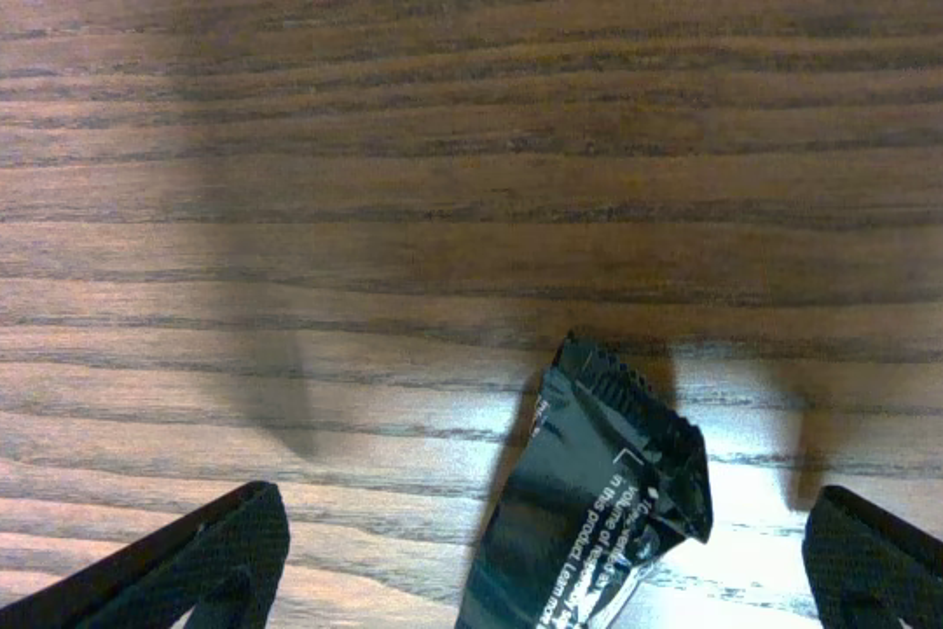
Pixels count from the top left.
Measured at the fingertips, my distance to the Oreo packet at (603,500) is 0.02 metres.
